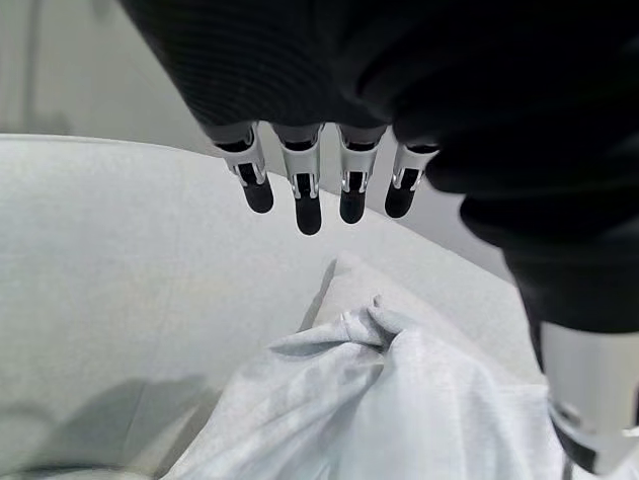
Need depth of the spot at pixel column 118, row 404 from the camera. Answer: 30.0 centimeters.
Along the viewing direction, how far away is the spot at pixel column 272, row 351? Answer: 22.3 centimeters.
Length of the straight line joining the spot at pixel column 12, row 229 and the spot at pixel column 45, row 303? Answer: 6.0 centimeters.
